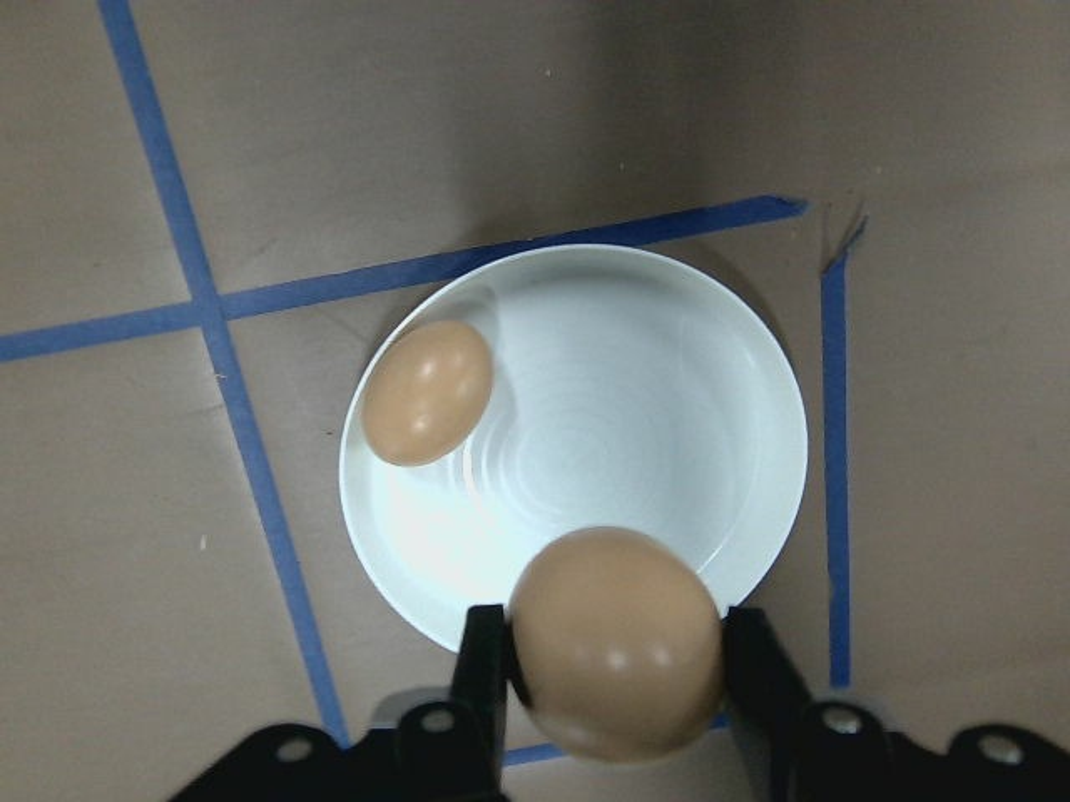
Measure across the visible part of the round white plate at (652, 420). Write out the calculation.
True size ≈ 17.1 cm
Edges: (337, 472), (803, 406)
Size in pixels = √((803 − 337)² + (472 − 406)²) = 471 px
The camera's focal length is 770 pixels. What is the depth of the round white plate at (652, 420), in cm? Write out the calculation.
Distance from the camera = focal length × true size / size in pixels = 770 × 17.1 / 471 = 28.0 cm
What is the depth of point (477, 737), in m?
0.108
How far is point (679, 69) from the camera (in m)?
0.257
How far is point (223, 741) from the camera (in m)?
0.331
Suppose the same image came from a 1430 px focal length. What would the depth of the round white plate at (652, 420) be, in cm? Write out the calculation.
Distance from the camera = focal length × true size / size in pixels = 1430 × 17.1 / 471 = 51.9 cm
